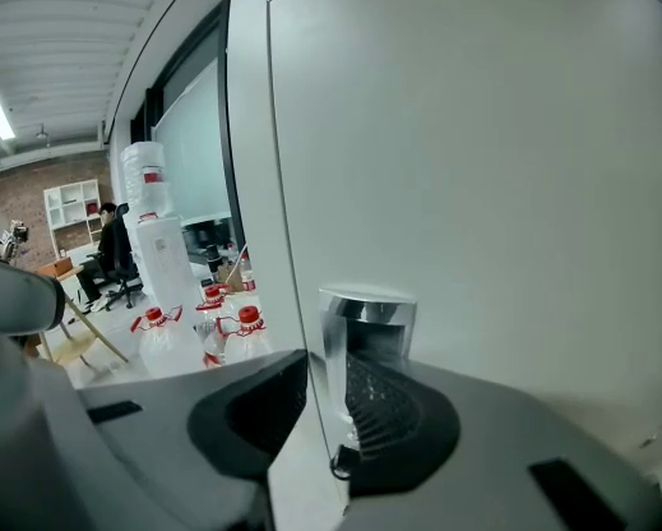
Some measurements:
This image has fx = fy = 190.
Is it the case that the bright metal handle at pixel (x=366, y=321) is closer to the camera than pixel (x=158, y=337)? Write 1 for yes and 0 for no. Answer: 1
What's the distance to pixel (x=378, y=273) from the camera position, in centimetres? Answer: Looks like 8.3 centimetres.
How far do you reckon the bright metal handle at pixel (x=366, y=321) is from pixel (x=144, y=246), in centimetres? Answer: I'd say 123.5 centimetres.
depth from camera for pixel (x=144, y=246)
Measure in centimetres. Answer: Somewhere near 78.0 centimetres.
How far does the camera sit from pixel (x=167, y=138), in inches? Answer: That's 51.9 inches.
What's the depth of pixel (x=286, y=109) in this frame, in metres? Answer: Estimated at 0.074 metres.
